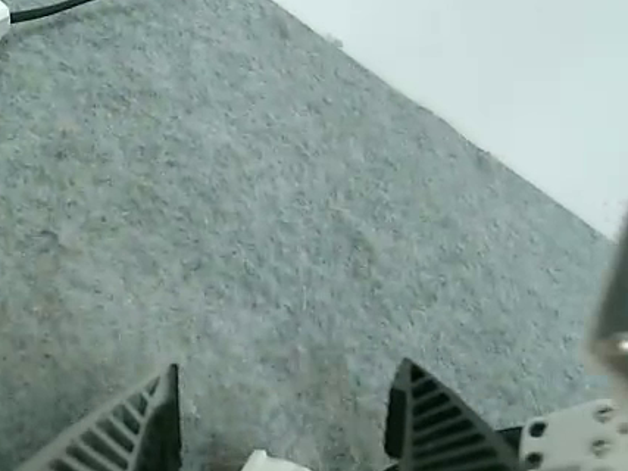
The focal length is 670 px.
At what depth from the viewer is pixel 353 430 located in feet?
0.832

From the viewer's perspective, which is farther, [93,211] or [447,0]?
[447,0]

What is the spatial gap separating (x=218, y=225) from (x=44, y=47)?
88 millimetres

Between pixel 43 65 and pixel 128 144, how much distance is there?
3.9 cm

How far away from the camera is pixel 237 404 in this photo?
221 mm

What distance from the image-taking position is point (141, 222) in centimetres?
22.6

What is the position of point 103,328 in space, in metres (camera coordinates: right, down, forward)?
(-0.065, 0.029, 0.199)

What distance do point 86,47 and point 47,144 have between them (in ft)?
0.165

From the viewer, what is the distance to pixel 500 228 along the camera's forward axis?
39.0cm

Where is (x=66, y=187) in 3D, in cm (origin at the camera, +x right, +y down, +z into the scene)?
(-8.1, -1.6, 21.2)

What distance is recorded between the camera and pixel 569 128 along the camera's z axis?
458 millimetres

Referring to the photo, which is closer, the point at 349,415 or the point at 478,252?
the point at 349,415

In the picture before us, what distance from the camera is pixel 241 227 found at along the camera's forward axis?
25.8 centimetres

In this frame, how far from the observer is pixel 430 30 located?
41.3 centimetres

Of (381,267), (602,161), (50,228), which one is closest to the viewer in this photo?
(50,228)

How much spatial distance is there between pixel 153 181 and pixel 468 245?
0.186 meters

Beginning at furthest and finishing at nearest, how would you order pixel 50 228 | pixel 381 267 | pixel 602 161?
pixel 602 161, pixel 381 267, pixel 50 228

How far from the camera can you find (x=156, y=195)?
23.5cm

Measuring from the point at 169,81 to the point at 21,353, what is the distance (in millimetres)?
132

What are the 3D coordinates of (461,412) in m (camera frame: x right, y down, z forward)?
(0.023, 0.028, 0.106)

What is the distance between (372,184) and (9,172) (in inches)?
6.93

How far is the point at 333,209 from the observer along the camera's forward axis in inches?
11.79

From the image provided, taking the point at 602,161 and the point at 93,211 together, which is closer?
the point at 93,211
